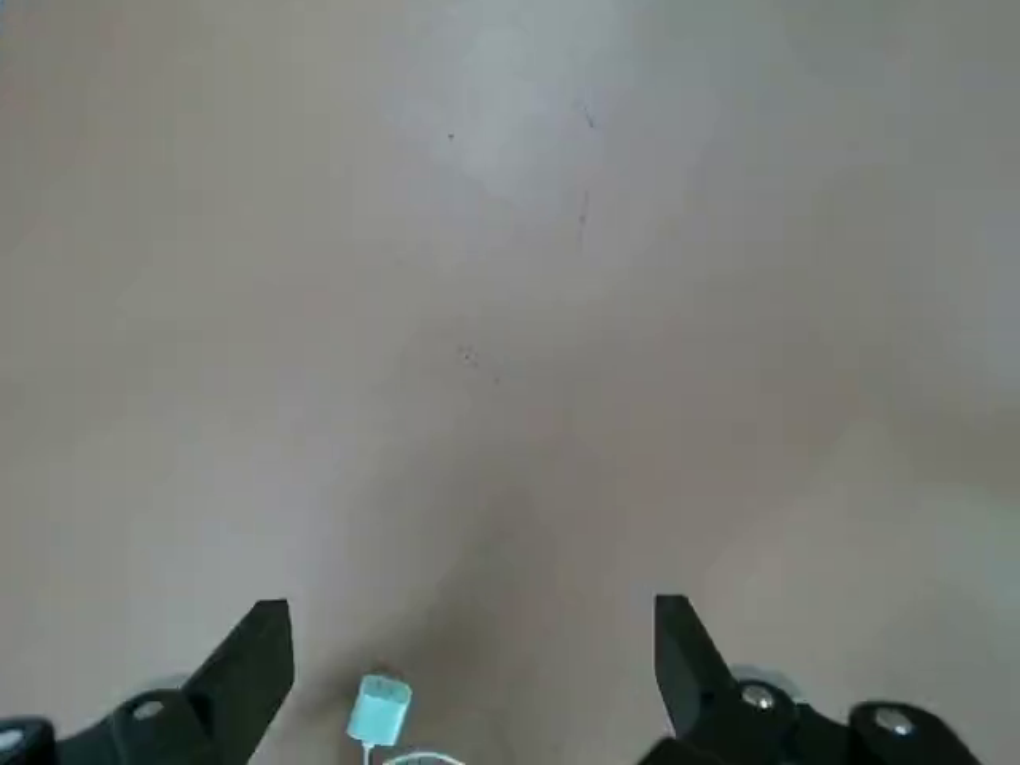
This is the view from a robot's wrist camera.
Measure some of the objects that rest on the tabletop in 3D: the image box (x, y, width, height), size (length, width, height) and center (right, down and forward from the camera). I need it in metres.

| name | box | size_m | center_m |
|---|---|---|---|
| light blue charger adapter | [347, 674, 64, 75] | [0.050, 0.043, 0.028] | [-0.110, 0.276, 0.518] |

